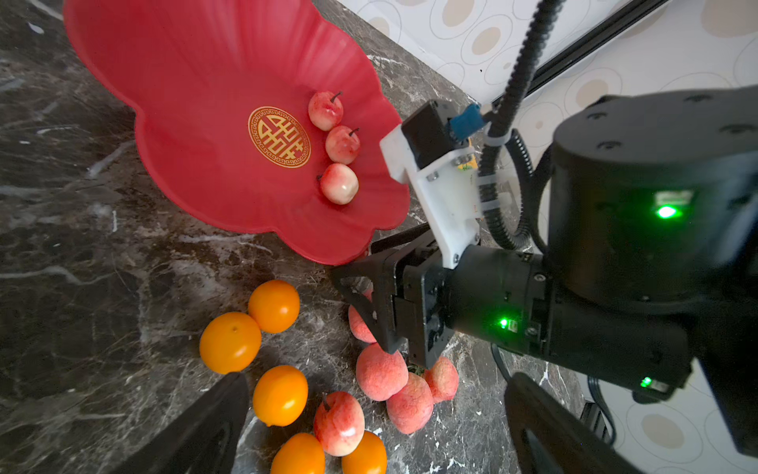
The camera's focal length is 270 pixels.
how much do we translate the arm in the plane normal to the approach direction to target the red fruit bowl @ (196, 82)
(in centimeters) No need to be exact.
Answer:
You point straight at the red fruit bowl @ (196, 82) after moving 14 centimeters to the left and 10 centimeters up.
From this vantage point, how far off is the red fruit bowl @ (196, 82), in centimeters? No need to be exact.
Answer:
From the lens, the red fruit bowl @ (196, 82) is about 21 centimeters away.
